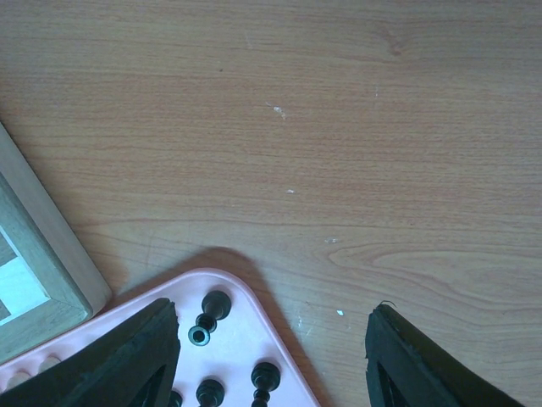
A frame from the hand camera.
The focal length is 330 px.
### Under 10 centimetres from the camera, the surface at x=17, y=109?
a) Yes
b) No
b) No

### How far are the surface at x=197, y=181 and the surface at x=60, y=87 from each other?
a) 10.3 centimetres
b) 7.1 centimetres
a) 10.3 centimetres

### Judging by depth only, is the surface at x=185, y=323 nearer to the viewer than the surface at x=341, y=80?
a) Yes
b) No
b) No

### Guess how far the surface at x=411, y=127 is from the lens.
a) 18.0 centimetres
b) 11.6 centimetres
a) 18.0 centimetres

